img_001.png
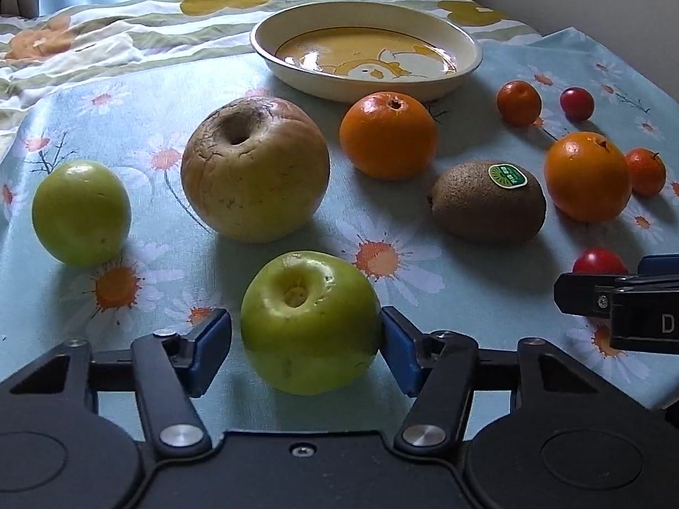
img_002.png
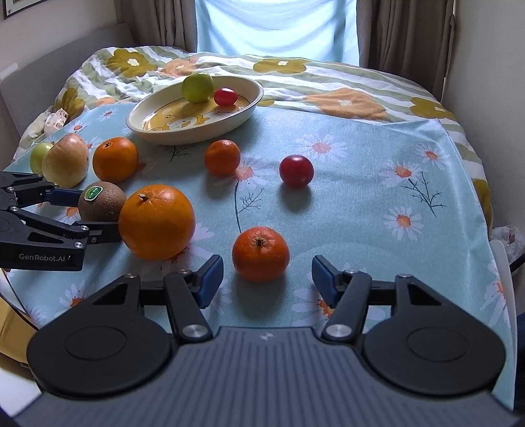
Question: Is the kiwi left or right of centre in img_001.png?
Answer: right

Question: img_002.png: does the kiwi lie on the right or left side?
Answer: left

